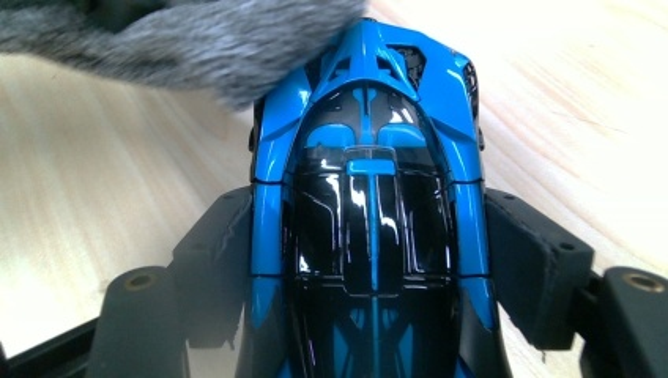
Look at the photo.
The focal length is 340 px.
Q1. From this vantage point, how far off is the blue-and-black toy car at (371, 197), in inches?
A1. ~3.1in

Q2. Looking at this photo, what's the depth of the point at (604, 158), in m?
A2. ~0.180m

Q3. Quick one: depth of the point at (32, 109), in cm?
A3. ~20.7cm

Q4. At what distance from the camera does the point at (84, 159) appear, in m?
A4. ~0.191m

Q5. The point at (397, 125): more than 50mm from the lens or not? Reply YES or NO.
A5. YES

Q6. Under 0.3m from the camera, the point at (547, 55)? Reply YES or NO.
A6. YES

